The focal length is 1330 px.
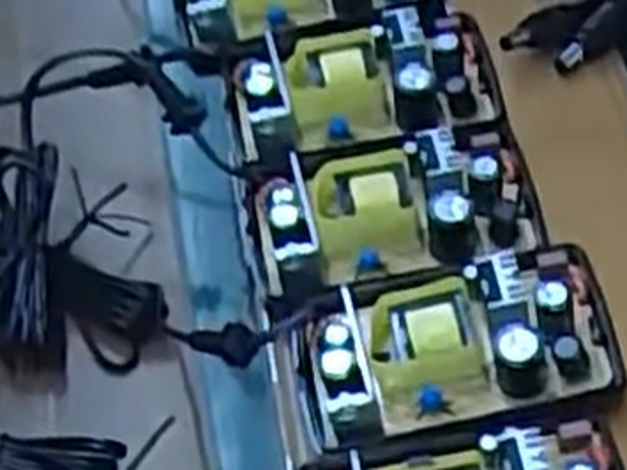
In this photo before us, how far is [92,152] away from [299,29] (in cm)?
11.3

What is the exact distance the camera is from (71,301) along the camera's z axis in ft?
1.40

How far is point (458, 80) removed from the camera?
1.278 feet

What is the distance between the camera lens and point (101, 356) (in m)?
0.43

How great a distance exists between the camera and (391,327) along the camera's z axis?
0.34 m

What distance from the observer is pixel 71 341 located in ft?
1.41

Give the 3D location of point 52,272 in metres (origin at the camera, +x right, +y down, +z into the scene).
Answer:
(-0.082, 0.012, 0.427)

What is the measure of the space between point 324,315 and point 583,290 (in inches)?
2.70

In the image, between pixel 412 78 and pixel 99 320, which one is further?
pixel 99 320

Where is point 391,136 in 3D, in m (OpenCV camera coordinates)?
(0.022, -0.028, 0.381)

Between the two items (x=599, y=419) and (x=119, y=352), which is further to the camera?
(x=119, y=352)

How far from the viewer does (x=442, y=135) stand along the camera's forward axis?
14.32 inches

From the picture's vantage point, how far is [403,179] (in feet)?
1.21

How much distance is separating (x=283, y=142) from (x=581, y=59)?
0.335 ft

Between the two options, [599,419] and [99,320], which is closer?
[599,419]

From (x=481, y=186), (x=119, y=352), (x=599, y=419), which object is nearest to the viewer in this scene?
(x=599, y=419)

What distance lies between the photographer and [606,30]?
1.365ft

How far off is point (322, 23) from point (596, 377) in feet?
0.47

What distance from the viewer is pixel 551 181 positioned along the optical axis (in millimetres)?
402

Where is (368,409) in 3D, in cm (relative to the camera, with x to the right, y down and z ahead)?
(1.3, 4.3, 32.4)

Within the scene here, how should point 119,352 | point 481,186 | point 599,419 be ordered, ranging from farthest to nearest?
point 119,352, point 481,186, point 599,419
